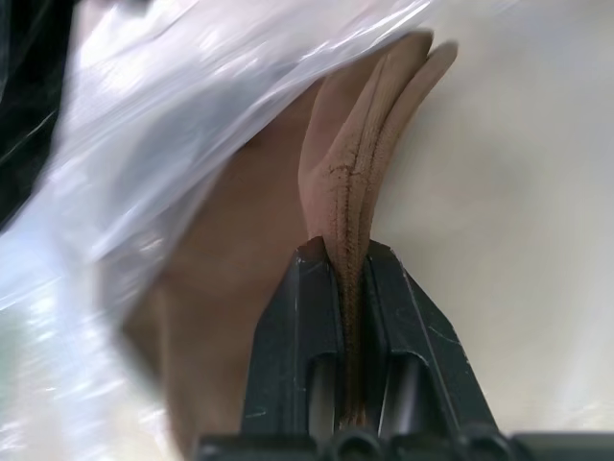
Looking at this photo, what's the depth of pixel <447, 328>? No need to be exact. Somewhere near 0.06 m.
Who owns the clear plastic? The photo can't show who owns it.
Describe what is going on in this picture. A dark two-fingered gripper is pinching a folded edge of brown fabric. Crinkled clear plastic lies across the upper left, with something black in the corner beyond it. The background on the right is pale and out of focus.
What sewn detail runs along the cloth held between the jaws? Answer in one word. Seam
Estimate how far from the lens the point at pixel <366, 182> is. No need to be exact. Roughly 0.08 m from the viewpoint.
